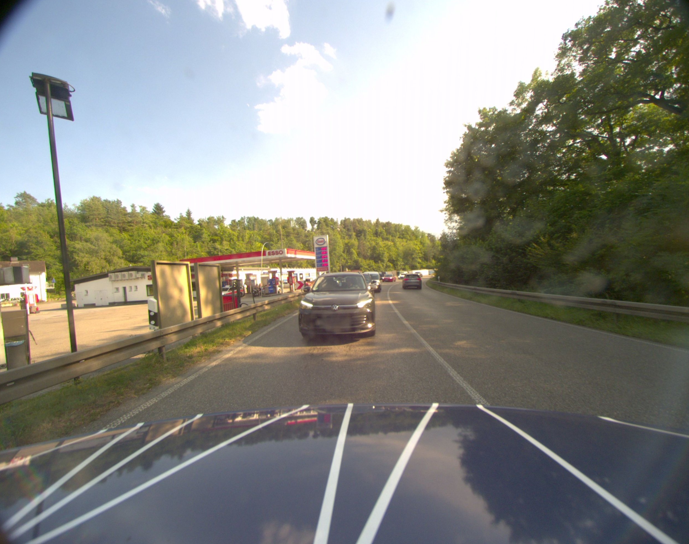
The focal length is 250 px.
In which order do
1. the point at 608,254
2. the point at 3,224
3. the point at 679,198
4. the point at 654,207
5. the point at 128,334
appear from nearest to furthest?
the point at 679,198 < the point at 654,207 < the point at 608,254 < the point at 128,334 < the point at 3,224

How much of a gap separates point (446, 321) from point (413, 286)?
14.9 m

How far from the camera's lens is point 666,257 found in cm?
709

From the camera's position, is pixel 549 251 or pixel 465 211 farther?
pixel 465 211

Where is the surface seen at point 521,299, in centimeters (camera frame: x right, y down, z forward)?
(704, 111, 970)

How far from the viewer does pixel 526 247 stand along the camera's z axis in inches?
542

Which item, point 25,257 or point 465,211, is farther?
point 25,257

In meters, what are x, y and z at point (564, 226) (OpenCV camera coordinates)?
(12.92, -2.64, 14.43)

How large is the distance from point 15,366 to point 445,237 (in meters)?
33.7

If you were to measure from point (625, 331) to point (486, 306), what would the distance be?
6355 millimetres

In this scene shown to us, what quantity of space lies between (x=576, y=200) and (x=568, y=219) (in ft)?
3.82

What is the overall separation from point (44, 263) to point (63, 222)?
3154 centimetres

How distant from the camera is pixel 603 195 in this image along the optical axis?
47.4 feet

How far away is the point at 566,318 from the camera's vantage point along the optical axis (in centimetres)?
728

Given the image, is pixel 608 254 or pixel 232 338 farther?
pixel 608 254

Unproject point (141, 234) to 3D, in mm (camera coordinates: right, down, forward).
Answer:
(-64164, -11693, 81974)

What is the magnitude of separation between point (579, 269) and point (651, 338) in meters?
5.47

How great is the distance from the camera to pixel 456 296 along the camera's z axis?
16.6 metres

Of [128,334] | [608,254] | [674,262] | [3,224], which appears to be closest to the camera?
[674,262]

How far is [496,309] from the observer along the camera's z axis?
1094 cm

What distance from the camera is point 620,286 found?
26.0 ft

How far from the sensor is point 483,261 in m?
15.9

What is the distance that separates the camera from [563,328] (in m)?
6.87
